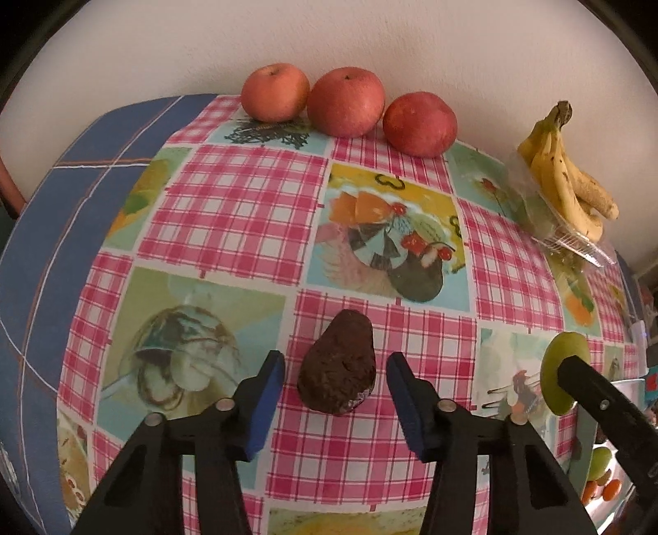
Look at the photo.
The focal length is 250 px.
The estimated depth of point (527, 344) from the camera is 15.8 centimeters.
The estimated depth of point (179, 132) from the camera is 19.4 centimeters.
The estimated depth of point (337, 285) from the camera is 15.2 centimeters.
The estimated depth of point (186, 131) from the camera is 19.6 centimeters.
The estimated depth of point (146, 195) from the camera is 15.9 centimeters.
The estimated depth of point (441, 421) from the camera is 6.9 centimeters.
